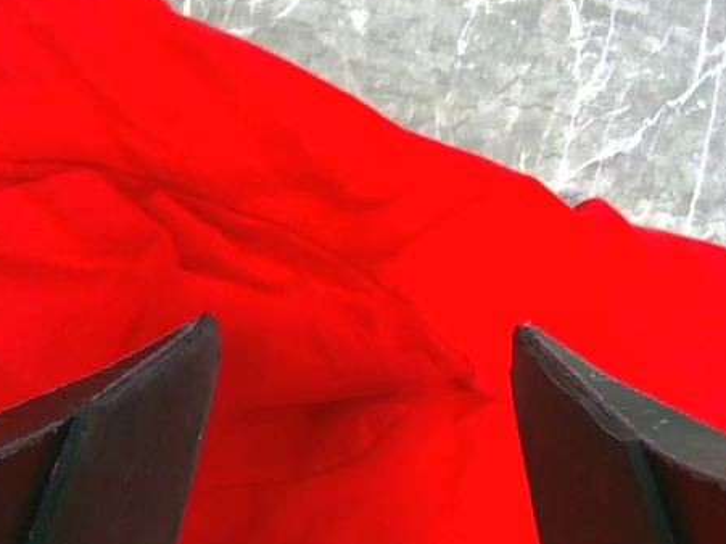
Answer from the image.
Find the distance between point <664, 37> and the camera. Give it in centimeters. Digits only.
36.1
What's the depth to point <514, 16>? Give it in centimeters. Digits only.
30.8
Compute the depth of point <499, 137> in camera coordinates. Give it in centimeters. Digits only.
30.1
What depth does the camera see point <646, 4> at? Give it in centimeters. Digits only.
35.5
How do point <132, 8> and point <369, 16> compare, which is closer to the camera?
point <132, 8>
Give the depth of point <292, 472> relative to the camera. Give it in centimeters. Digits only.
23.5
